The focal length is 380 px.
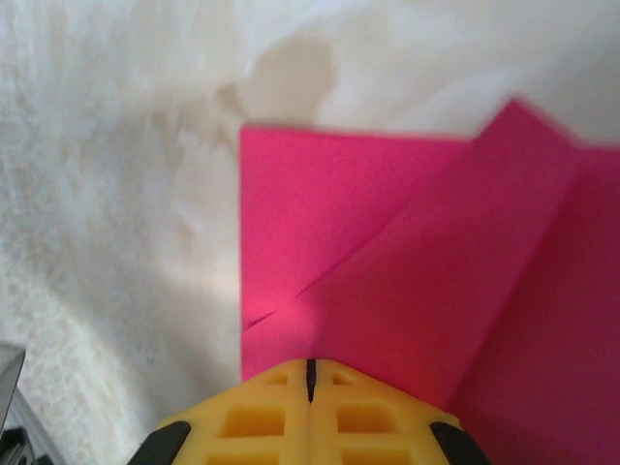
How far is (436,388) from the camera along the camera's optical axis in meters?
0.07

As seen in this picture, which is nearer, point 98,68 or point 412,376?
point 412,376

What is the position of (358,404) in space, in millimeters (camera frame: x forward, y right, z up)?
(70, 9, -31)

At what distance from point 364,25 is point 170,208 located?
0.288 ft

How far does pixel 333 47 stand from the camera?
0.08m

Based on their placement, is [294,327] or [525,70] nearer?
[525,70]

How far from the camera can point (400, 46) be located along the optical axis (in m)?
0.07

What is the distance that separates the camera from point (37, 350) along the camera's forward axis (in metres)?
0.31

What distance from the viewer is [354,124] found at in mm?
76

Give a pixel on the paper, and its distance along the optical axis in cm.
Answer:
(387,243), 7.6 cm

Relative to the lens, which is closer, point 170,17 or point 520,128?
point 520,128

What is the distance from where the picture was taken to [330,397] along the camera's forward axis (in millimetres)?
71

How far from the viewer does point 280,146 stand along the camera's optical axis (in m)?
0.09

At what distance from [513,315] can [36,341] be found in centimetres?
36.7

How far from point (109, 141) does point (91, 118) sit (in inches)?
0.72

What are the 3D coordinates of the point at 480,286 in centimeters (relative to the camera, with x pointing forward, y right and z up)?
(6.5, 2.9, -0.8)

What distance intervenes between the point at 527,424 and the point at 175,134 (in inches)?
4.54

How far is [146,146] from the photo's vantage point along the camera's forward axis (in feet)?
0.43
